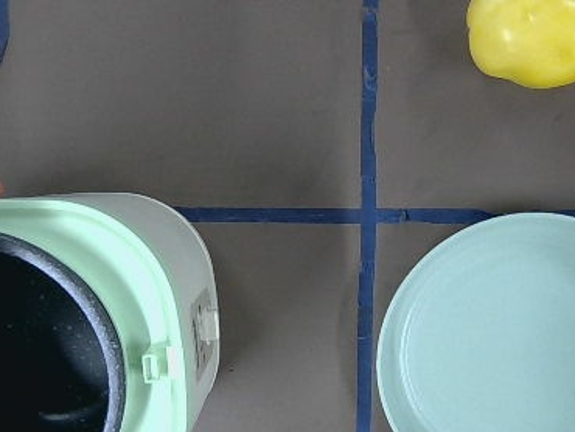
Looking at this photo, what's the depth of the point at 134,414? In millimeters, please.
324 mm.
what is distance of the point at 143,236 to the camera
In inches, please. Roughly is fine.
14 in.
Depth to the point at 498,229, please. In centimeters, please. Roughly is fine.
46 cm.
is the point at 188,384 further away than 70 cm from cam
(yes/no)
No.
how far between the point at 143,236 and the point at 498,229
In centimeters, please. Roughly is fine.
24 cm.
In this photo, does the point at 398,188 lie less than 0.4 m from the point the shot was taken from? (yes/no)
No.
